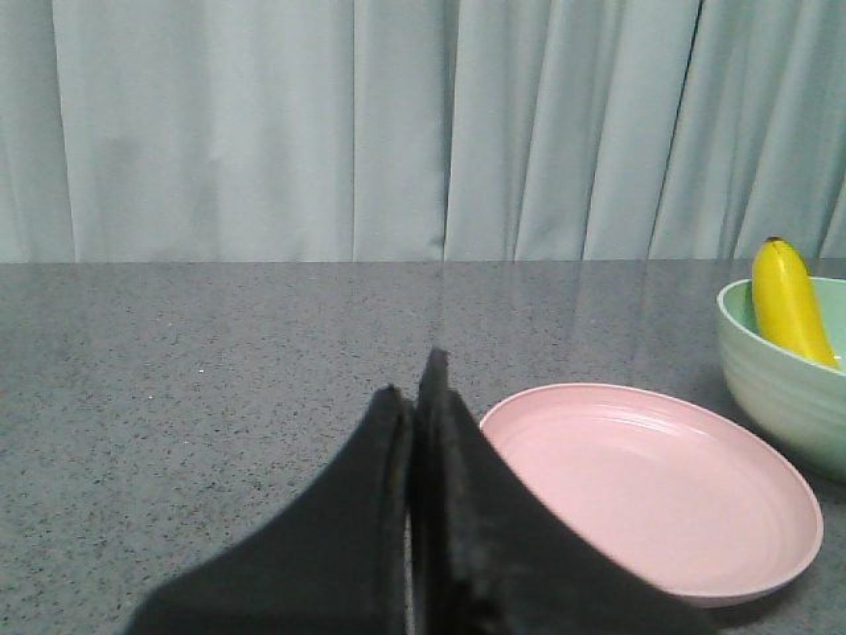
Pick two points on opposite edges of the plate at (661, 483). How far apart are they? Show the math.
Actual size ≈ 19.7 cm
Edges: (524, 390), (799, 574)
Size in pixels = √((799 - 524)² + (574 - 390)²) = 331 px
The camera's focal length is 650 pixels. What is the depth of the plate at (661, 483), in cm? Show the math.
Depth = focal length × actual size / size in pixels = 650 × 19.7 / 331 = 38.7 cm
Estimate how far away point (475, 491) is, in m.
0.081
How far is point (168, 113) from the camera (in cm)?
71.7
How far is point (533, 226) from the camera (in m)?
0.843
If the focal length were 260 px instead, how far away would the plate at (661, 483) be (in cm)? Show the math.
Depth = focal length × actual size / size in pixels = 260 × 19.7 / 331 = 15.5 cm
